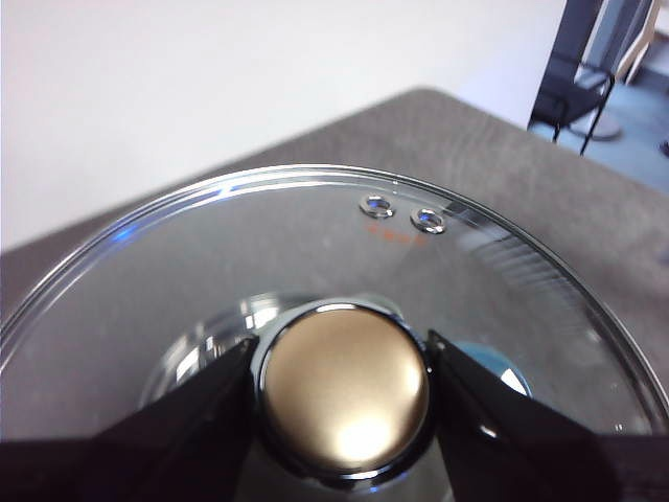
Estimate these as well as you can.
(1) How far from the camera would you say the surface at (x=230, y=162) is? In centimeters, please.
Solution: Approximately 88.8 cm.
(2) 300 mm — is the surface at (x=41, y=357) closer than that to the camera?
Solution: Yep.
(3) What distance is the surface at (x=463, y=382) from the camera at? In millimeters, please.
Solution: I'd estimate 99 mm.
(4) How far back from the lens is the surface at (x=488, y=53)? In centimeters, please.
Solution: Depth: 128.4 cm.
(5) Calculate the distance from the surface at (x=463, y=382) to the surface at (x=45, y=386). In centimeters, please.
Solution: Somewhere around 13.5 cm.
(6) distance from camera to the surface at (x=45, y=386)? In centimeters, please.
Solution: I'd estimate 15.4 cm.
